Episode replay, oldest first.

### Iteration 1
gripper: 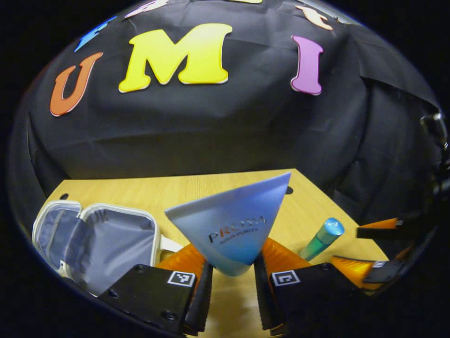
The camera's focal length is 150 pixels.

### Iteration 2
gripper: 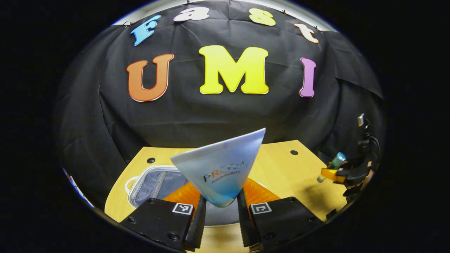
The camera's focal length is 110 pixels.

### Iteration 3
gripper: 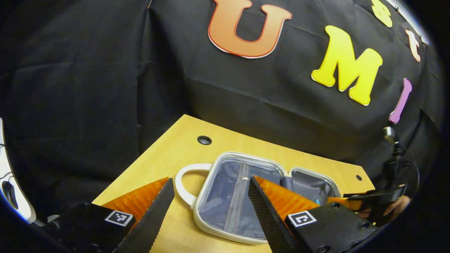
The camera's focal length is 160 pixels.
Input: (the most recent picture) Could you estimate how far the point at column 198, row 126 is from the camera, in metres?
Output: 0.603 m
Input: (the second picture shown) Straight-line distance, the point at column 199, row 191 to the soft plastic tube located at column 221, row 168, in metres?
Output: 0.036 m
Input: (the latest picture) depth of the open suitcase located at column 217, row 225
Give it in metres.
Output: 0.216 m
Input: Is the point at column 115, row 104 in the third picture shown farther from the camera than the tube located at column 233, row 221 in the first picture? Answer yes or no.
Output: yes
